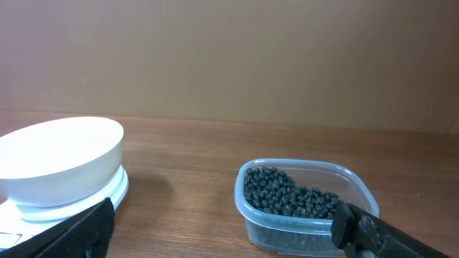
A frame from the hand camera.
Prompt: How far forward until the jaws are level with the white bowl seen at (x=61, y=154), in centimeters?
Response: About 24.9 cm.

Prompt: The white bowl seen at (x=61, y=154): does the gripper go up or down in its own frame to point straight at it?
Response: Down.

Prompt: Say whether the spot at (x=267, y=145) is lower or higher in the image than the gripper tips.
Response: Higher.

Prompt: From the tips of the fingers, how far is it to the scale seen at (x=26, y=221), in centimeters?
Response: About 32.4 cm.

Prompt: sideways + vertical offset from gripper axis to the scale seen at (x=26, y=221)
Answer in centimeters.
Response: 25.0 cm left, then 15.2 cm down.

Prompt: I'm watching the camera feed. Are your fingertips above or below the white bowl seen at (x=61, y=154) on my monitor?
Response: Below.

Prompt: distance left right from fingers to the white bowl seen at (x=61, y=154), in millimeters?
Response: 271 mm left.

